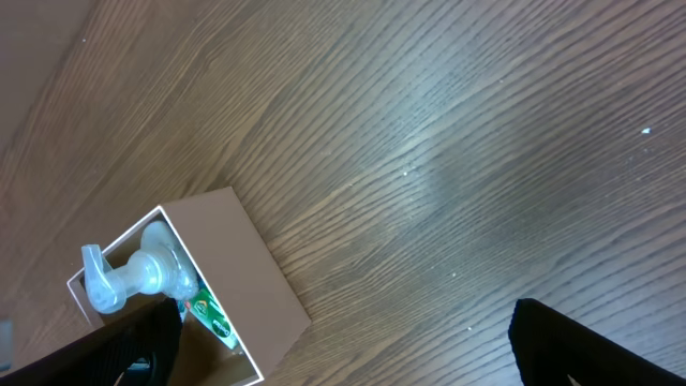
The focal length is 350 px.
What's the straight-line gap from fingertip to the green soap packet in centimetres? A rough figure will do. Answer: 39 centimeters
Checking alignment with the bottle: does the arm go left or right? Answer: Left
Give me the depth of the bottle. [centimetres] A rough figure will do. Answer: 31 centimeters
